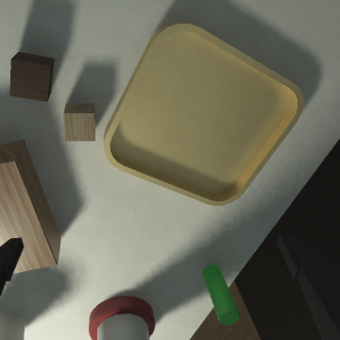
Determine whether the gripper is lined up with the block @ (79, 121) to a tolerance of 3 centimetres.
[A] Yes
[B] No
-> B
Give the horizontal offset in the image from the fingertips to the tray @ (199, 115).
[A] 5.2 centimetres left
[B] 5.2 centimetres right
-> B
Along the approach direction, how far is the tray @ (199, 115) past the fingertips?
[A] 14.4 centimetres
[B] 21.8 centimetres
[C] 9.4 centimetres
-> B
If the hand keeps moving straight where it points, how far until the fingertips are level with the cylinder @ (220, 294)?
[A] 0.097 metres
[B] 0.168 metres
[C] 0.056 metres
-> B
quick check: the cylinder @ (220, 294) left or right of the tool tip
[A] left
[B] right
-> B
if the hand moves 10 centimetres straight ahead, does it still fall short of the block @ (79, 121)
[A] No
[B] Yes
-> B
